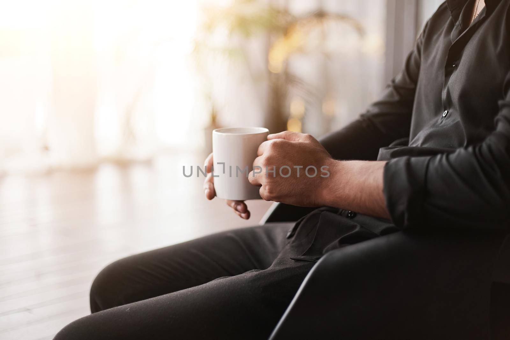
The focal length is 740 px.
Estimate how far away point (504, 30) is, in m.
0.933
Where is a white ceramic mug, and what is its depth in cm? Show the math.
Position in the image: (236, 161)
Edge pixels: (231, 199), (240, 127)
Size in pixels = sqrt((240 - 231)^2 + (199 - 127)^2) = 73 px
Real size: about 9.8 cm
Distance = focal length * real size / size in pixels = 740 * 9.8 / 73 = 99.3 cm
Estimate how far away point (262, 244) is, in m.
1.108
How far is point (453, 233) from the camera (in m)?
0.832
